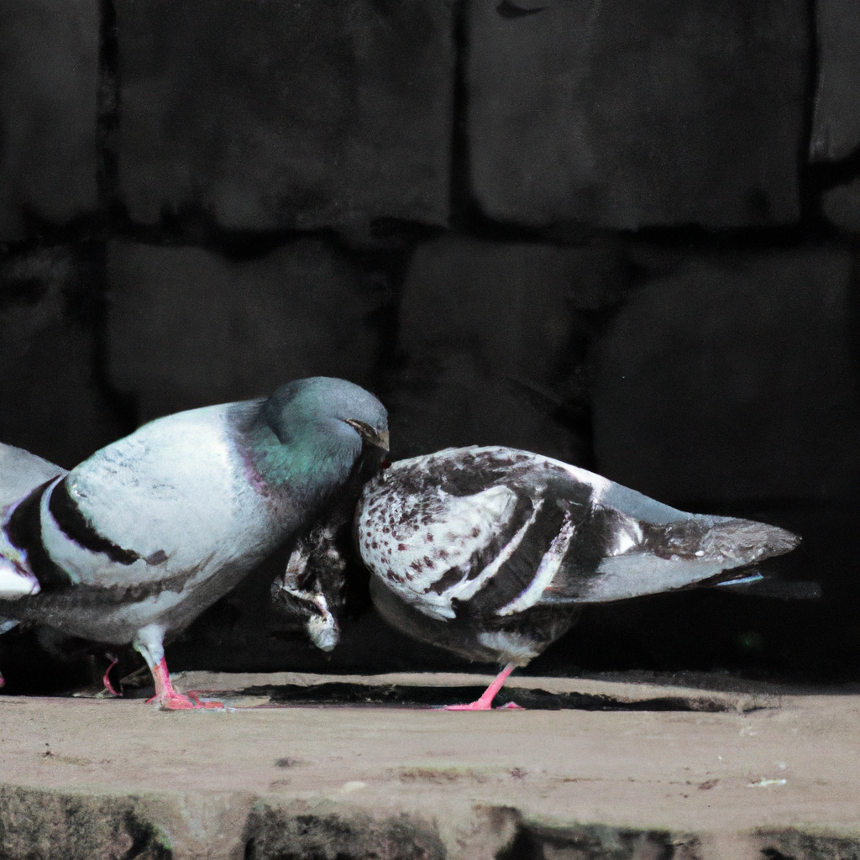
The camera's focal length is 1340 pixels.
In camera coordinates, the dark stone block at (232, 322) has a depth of 91.7 cm.
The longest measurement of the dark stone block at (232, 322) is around 18.6 cm.
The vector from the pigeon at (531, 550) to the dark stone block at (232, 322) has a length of 26.4 cm.
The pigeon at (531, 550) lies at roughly 81.9 cm from the camera.
